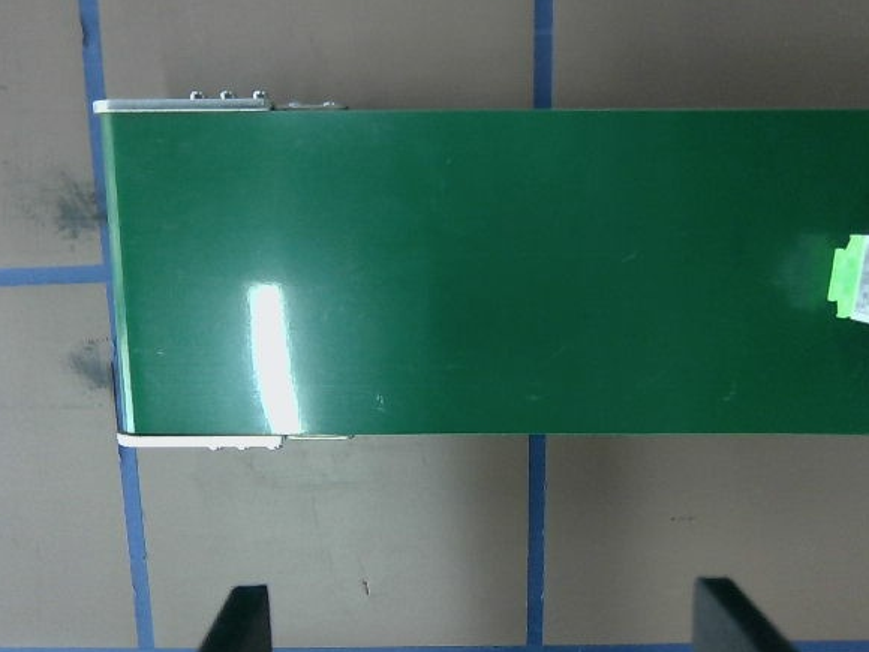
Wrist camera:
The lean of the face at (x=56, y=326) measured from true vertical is 90°.
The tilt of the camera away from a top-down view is 8°.
